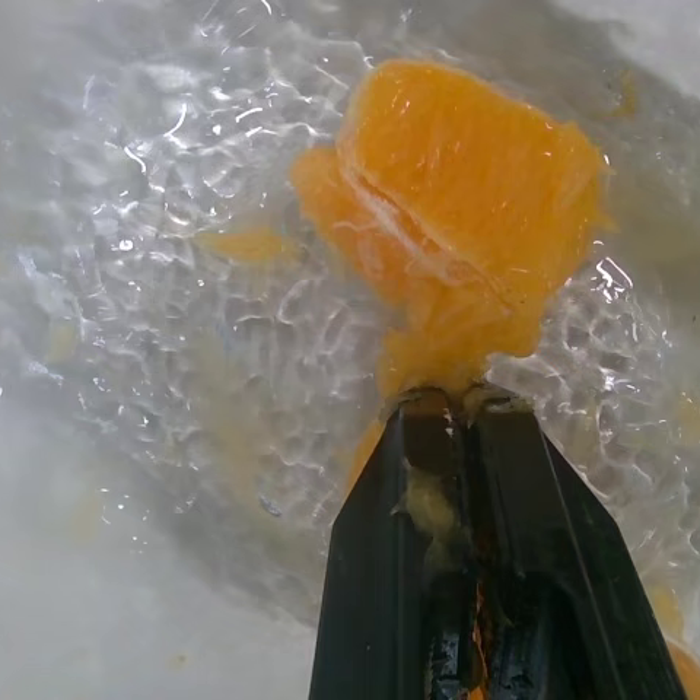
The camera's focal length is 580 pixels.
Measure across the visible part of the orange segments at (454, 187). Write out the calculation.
Real size ≈ 4.9 cm
Edge pixels: (398, 60), (528, 353)
Size in pixels = √((528 − 398)² + (353 − 60)²) = 321 px
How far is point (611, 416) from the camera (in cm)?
10.5
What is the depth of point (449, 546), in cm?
6.4
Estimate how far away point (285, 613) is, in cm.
12.8
